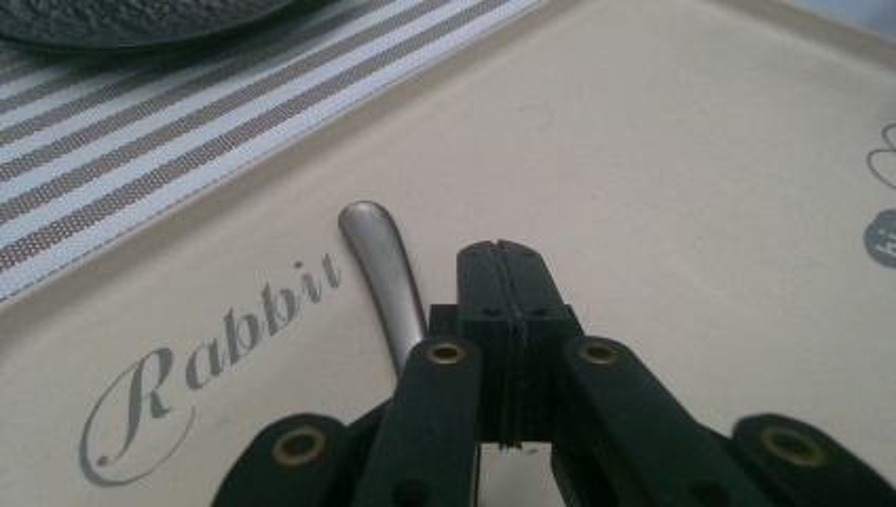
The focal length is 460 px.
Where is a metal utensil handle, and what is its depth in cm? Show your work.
Pixel: (383, 271)
Endpoints: (371, 291), (412, 276)
Apparent size = √((412 − 371)² + (291 − 276)²) = 44 px
Physical size ≈ 1.4 cm
Distance from the camera = focal length × physical size / apparent size = 460 × 1.4 / 44 = 14.6 cm
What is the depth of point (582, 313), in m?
0.144
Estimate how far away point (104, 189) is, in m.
0.175
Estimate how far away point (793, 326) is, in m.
0.143
